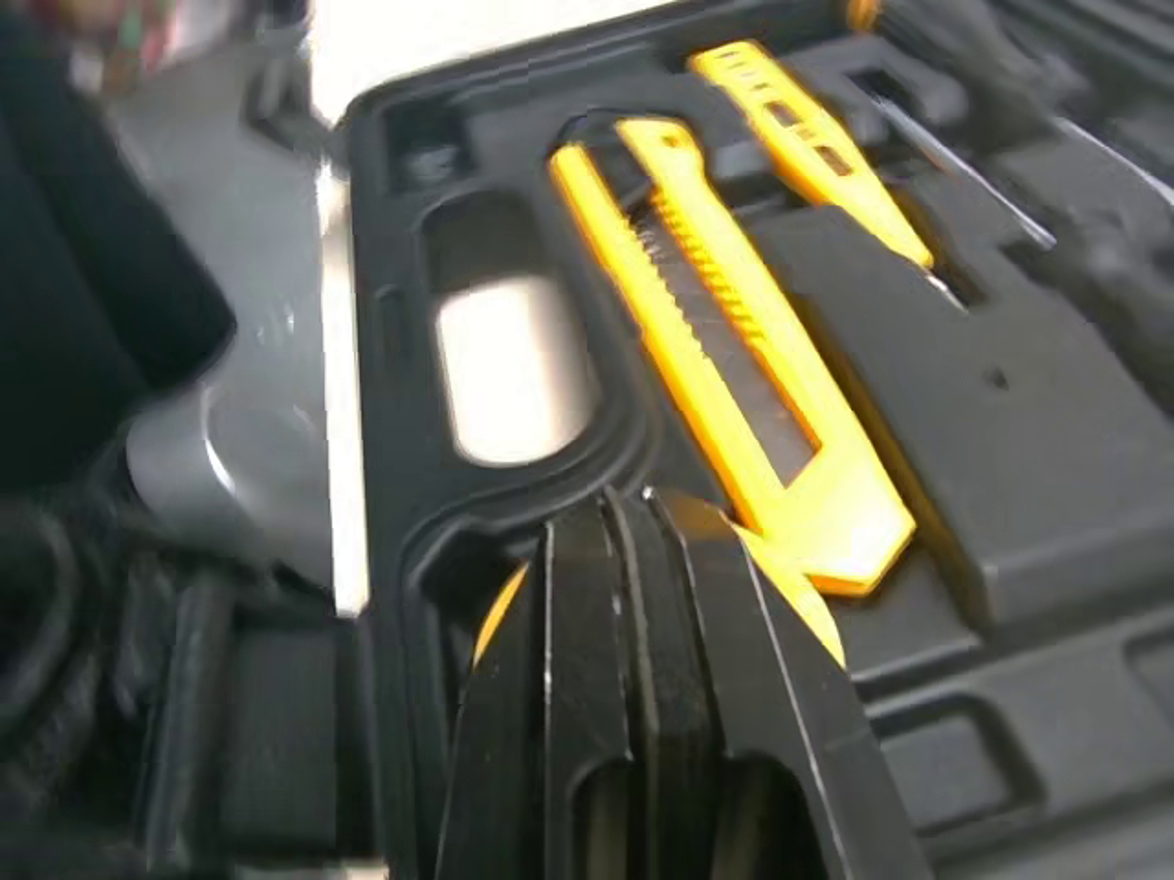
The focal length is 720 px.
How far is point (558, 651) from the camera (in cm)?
6.3
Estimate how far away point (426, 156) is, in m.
0.212
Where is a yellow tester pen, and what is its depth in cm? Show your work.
Location: (809, 145)
Endpoints: (787, 182), (847, 134)
Span in the image = sqrt((847 - 787)**2 + (182 - 134)**2) = 77 px
Physical span ~ 1.9 cm
Depth = focal length * physical span / span in the image = 720 * 1.9 / 77 = 17.8 cm
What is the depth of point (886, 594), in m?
0.104
